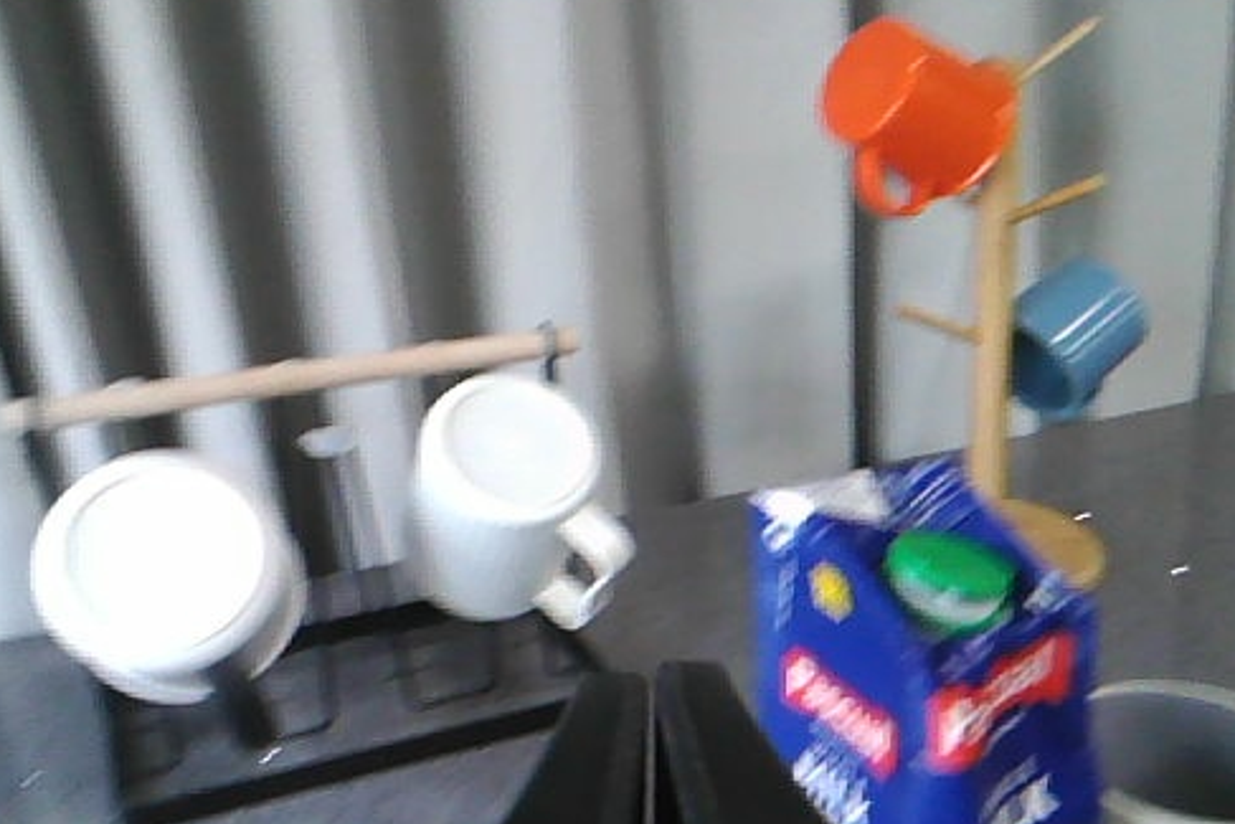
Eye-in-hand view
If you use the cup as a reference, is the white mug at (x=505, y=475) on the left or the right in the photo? left
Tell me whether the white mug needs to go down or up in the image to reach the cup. up
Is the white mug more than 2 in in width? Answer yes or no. yes
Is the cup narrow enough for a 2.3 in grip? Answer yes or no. no
